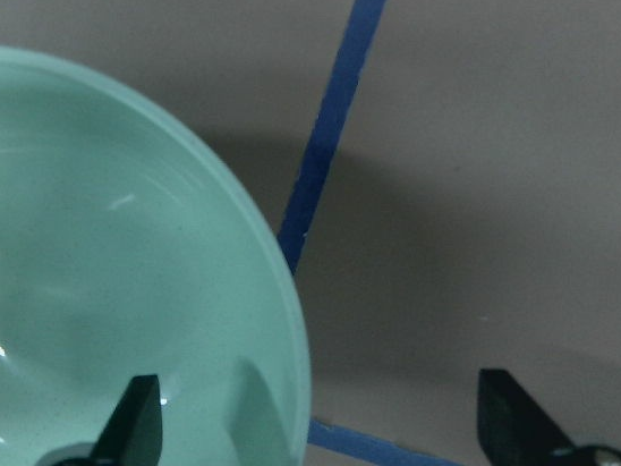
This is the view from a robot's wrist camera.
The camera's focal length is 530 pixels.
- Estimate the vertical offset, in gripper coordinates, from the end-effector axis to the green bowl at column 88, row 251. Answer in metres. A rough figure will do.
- It's 0.04 m up.
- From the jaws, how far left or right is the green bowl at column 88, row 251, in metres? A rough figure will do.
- Close to 0.07 m to the left.
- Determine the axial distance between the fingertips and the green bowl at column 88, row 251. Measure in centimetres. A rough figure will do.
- 2 cm.
